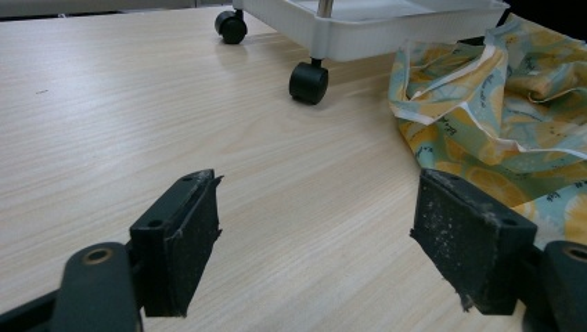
### camera to point (294, 22) distance pls
Measure in inches.
11.4

### Depth estimate for the patterned cloth at (499, 109), please. Measure in inches.
8.5

### distance camera point (422, 132)
Measure in inches.
9.6

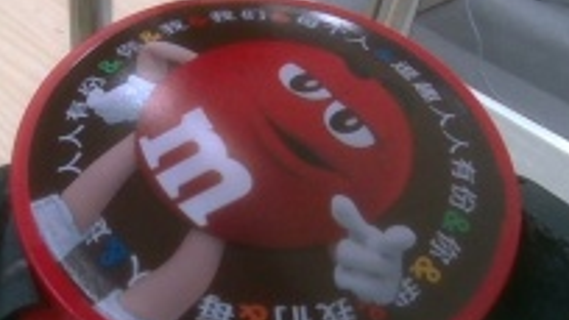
### camera to point (416, 246) distance pls
Measure in inches.
3.0

### Depth estimate for the lid at (266, 190), please. Measure in inches.
3.0

### distance camera point (196, 260)
Measure in inches.
2.7

